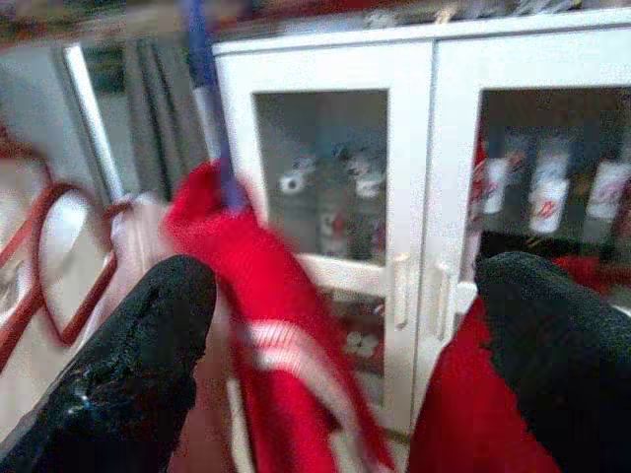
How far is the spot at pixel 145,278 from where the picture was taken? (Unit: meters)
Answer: roughly 0.083 meters
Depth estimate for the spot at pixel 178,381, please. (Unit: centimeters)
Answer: roughly 7.2 centimeters
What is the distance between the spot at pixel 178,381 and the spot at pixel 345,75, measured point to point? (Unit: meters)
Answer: roughly 0.586 meters
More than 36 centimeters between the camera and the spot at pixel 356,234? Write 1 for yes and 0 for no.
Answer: 1
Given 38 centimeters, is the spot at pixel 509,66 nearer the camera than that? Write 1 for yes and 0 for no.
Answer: 0
